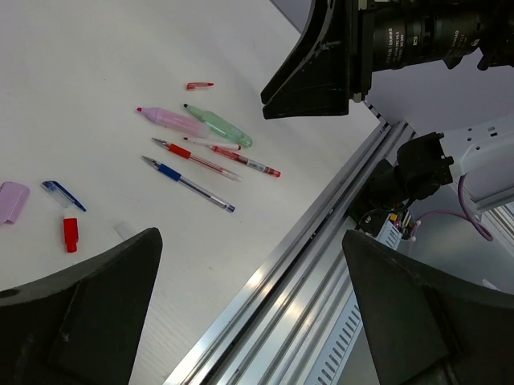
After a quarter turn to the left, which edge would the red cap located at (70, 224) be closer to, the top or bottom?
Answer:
Bottom.
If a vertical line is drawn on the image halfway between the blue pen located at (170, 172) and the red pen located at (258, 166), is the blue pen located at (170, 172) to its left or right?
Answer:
Left.
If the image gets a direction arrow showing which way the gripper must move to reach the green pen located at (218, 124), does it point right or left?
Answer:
Left.
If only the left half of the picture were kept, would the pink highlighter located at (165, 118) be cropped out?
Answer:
No.
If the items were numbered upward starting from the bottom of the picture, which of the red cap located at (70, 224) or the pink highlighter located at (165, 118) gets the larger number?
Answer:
The pink highlighter.
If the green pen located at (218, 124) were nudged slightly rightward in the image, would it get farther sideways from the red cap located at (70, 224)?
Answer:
Yes.
